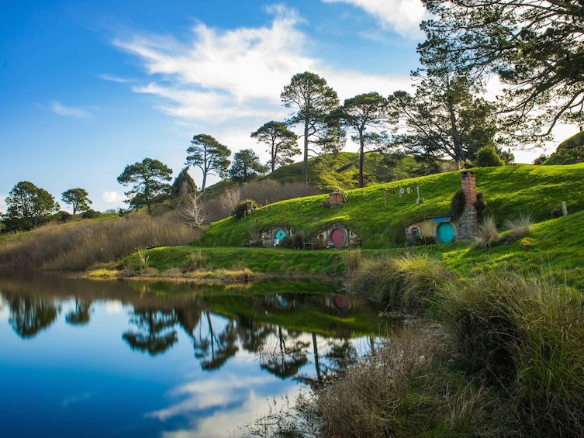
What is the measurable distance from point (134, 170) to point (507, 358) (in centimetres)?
7238

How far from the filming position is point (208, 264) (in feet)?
118

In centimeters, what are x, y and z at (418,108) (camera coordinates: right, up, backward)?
(1515, 1319, -4833)

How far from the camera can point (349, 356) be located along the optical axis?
419 inches

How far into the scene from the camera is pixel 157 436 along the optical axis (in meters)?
7.73

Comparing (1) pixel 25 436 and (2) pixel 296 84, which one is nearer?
(1) pixel 25 436

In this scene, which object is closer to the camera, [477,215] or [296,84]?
[477,215]

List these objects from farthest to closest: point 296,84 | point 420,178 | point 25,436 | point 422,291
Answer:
point 296,84 → point 420,178 → point 422,291 → point 25,436

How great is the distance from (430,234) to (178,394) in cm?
2123

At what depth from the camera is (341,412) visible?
6495mm

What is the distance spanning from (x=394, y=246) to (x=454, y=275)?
14338 mm

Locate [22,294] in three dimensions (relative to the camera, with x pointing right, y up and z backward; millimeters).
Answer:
(-19595, -5463, -30246)

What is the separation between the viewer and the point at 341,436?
6191 millimetres

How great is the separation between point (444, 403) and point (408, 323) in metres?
6.21

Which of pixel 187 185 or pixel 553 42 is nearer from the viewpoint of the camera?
pixel 553 42

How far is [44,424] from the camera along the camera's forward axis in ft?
28.2

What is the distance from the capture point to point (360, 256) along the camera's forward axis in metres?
24.5

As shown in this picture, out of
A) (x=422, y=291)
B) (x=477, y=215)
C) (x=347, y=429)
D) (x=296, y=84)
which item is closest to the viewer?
(x=347, y=429)

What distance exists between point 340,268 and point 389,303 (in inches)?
417

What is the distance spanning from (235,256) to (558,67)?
26.9 m

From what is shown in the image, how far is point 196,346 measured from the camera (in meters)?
14.2

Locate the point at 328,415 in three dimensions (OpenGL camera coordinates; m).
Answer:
(0.60, -3.23, -6.69)

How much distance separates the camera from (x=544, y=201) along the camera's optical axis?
23.5 metres
